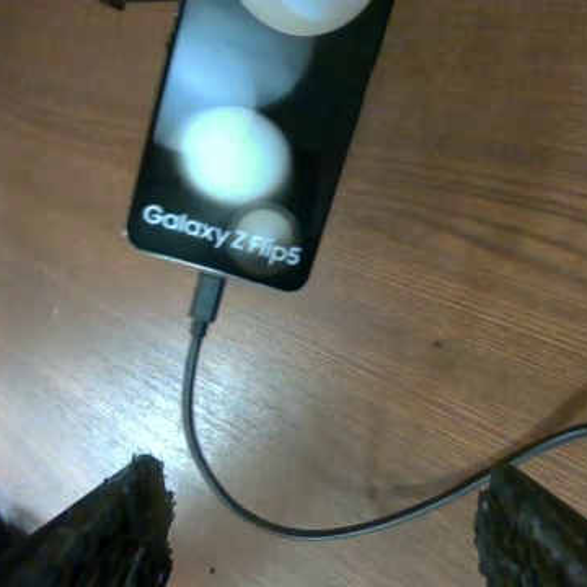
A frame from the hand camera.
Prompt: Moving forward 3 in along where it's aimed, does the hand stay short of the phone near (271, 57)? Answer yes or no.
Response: Yes.

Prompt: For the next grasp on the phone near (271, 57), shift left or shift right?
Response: Left.

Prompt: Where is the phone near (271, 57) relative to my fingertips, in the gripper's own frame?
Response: Left 0.8 in, up 2.7 in and forward 5.2 in.

